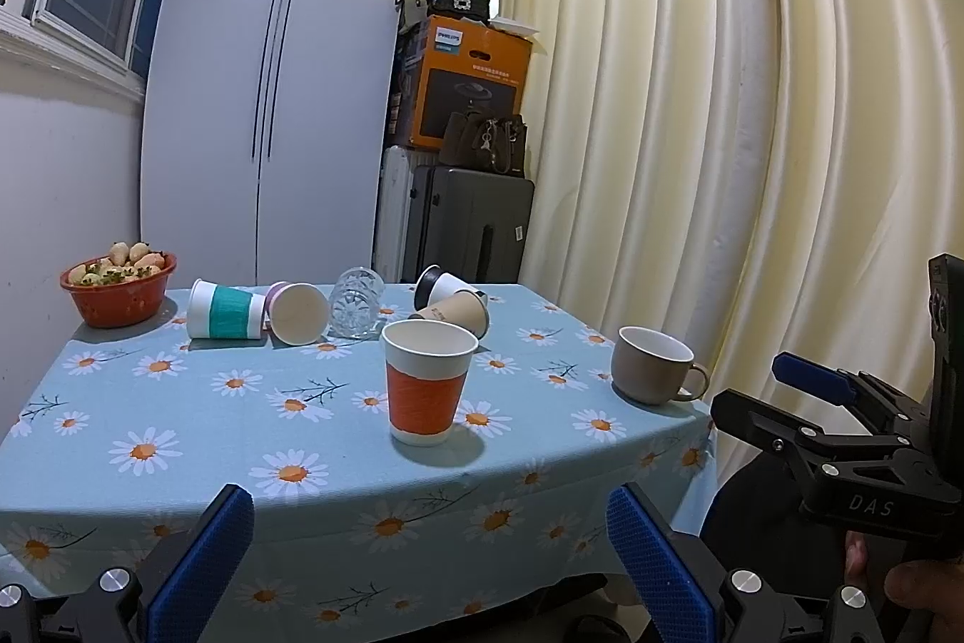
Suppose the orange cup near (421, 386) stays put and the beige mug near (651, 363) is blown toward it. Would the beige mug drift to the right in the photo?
no

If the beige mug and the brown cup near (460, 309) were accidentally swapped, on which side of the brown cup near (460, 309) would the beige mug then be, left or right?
left

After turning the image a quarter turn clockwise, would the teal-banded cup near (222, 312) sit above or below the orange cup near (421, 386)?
above

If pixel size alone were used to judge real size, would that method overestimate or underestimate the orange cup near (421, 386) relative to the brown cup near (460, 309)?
overestimate

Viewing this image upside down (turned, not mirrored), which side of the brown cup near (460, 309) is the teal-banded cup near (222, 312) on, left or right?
right

